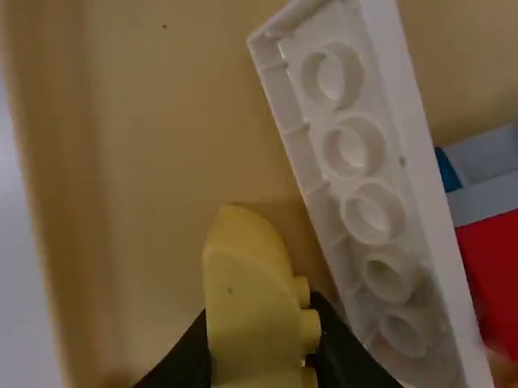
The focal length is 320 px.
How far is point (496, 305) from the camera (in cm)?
7.1
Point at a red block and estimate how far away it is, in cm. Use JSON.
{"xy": [497, 276], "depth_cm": 7.1}
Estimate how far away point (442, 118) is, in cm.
8.7
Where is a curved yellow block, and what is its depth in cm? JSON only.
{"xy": [248, 316], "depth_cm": 6.4}
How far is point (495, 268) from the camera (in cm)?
7.1
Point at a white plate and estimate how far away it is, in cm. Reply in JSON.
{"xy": [431, 203], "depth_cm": 6.3}
